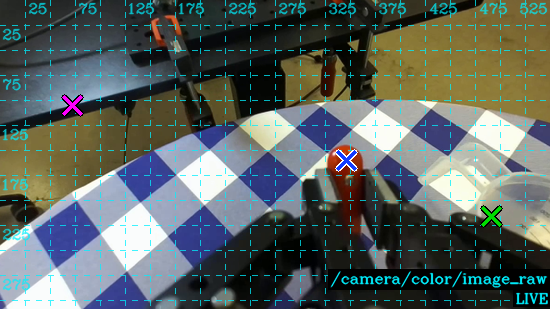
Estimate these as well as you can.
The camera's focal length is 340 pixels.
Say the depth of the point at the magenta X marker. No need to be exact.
34 centimeters
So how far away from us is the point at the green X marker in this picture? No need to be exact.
25 centimeters
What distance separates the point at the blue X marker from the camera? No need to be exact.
16 centimeters
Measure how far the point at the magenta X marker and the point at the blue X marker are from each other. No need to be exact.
30 centimeters
